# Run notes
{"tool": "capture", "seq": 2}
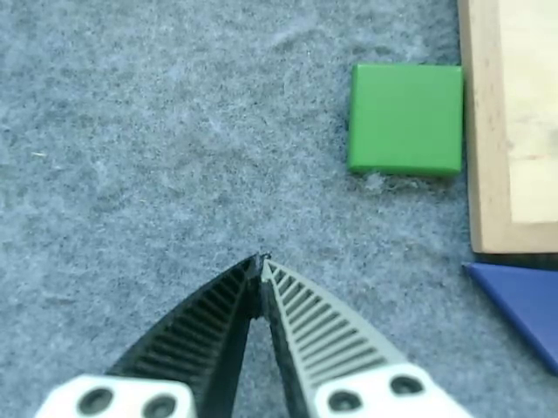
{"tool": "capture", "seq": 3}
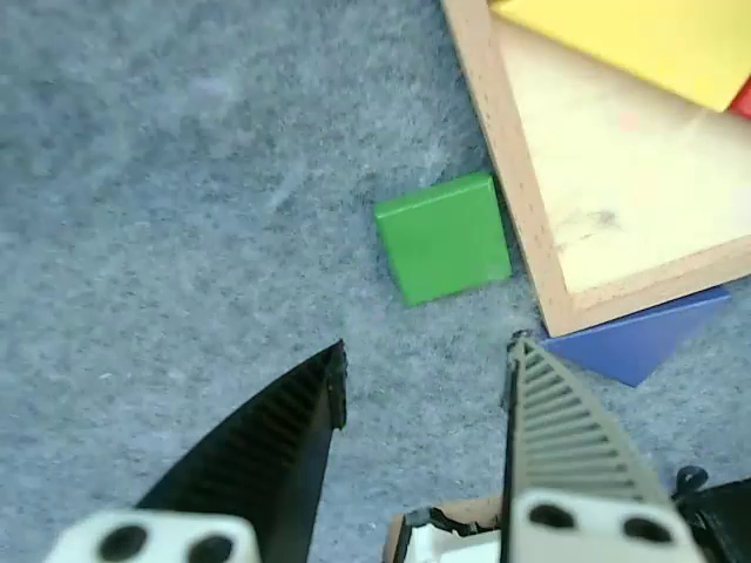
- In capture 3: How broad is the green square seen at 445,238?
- 3.5 cm
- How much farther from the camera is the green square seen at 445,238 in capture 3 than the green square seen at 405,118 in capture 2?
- 3.2 cm
